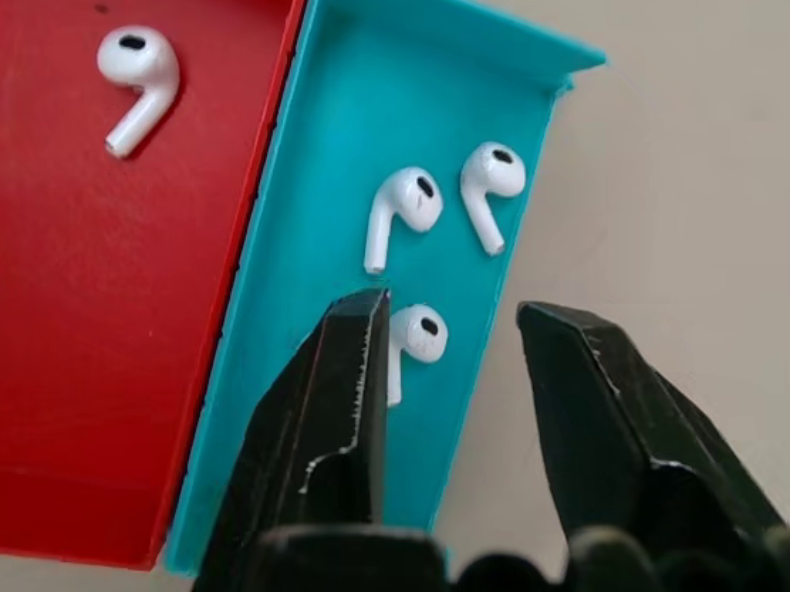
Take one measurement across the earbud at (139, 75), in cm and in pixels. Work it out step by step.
True span ≈ 2.7 cm
Endpoints: (134, 25), (145, 136)
Apparent span = √((145 − 134)² + (136 − 25)²) = 112 px
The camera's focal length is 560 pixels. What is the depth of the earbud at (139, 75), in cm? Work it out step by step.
Distance from the camera = focal length × true span ÷ apparent span = 560 × 2.7 ÷ 112 = 13.5 cm
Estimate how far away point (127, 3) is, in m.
0.15
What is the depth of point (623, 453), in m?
0.06
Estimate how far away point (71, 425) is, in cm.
15.4
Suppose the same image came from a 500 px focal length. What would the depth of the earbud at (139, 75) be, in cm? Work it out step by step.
Distance from the camera = focal length × true span ÷ apparent span = 500 × 2.7 ÷ 112 = 12.1 cm
